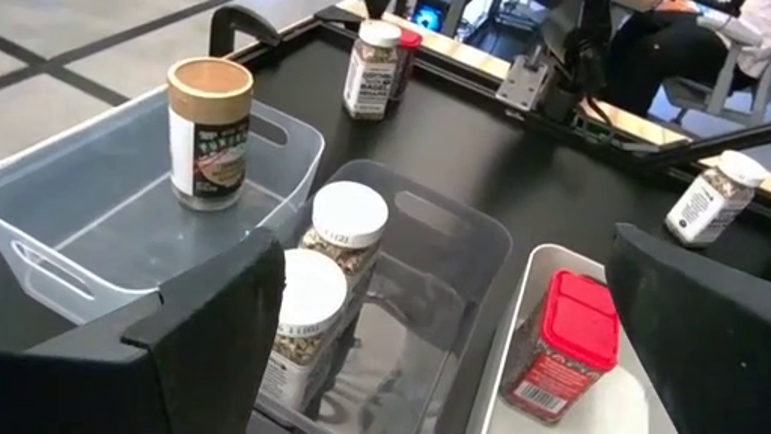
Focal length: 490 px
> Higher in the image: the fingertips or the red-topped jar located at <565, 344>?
In the image, the fingertips appear higher than the red-topped jar located at <565, 344>.
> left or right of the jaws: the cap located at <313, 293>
That's left.
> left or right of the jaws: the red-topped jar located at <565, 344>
That's right.
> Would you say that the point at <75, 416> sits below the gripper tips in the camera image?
Yes.
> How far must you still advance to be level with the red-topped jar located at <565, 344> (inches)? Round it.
Around 6 in forward.
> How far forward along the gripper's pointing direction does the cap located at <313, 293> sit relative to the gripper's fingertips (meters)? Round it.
Roughly 0.11 m ahead of the tips.
